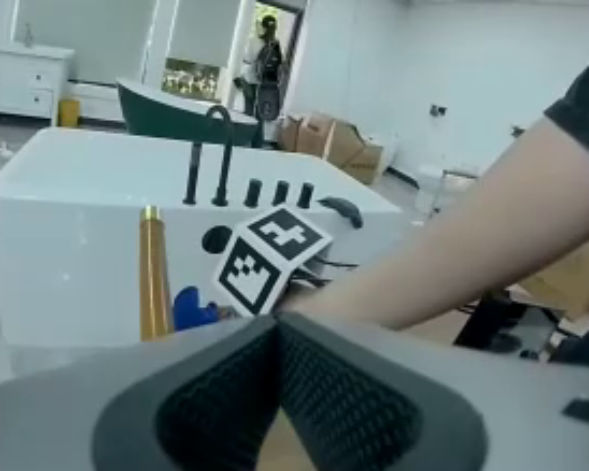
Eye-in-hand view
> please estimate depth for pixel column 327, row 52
Approximately 12.0 ft.
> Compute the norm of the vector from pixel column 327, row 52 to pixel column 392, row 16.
Approximately 3.8 ft.
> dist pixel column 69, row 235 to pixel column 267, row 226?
Approximately 2.5 ft.
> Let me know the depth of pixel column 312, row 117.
Approximately 10.9 ft.
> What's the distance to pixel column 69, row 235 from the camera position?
Approximately 2.6 ft.
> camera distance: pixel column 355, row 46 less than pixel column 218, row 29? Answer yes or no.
No.
